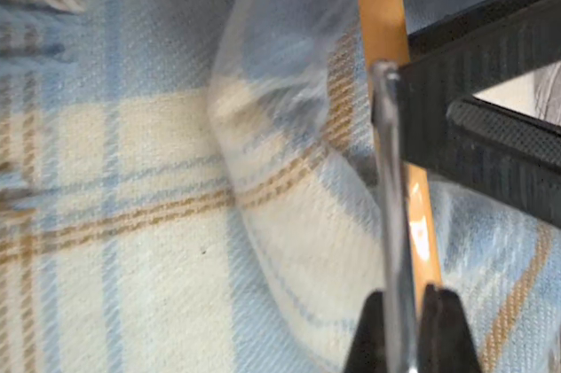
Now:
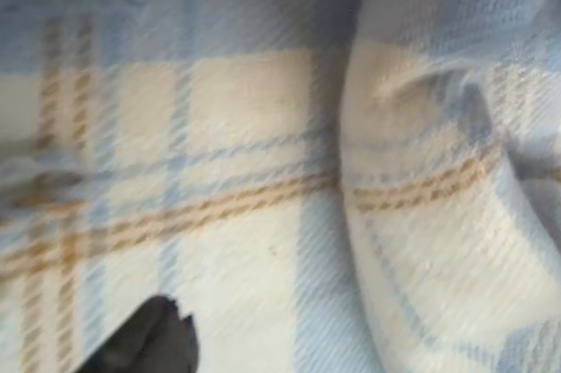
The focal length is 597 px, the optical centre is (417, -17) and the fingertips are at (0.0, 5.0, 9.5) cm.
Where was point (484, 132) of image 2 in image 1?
[305, 136]
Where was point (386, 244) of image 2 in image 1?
[261, 237]
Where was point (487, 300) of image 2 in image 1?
[341, 279]
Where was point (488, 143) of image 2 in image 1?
[309, 144]
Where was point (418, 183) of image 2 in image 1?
[264, 183]
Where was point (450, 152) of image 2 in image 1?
[278, 155]
